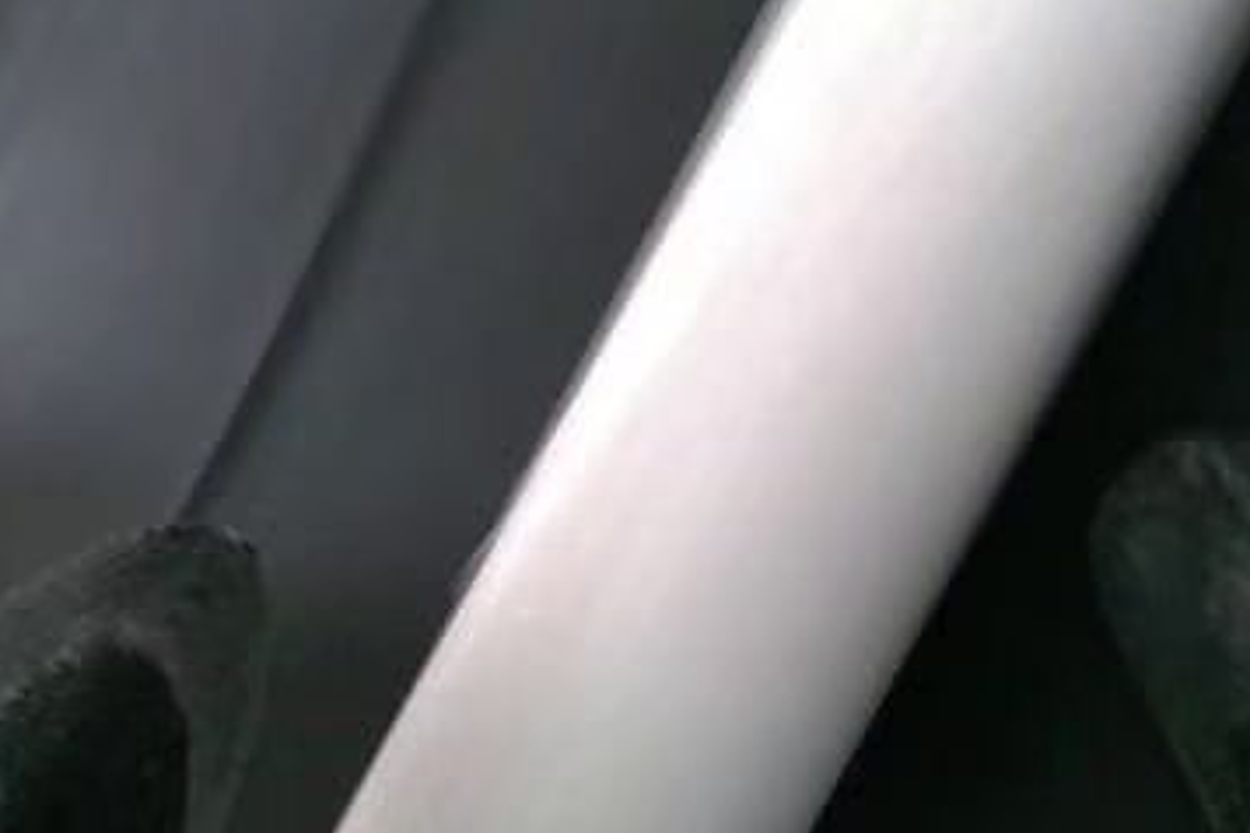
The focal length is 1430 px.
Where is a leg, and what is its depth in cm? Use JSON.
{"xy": [866, 351], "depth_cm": 10.0}
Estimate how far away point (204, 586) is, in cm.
8.9
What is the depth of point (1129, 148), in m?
0.100
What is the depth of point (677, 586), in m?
0.101
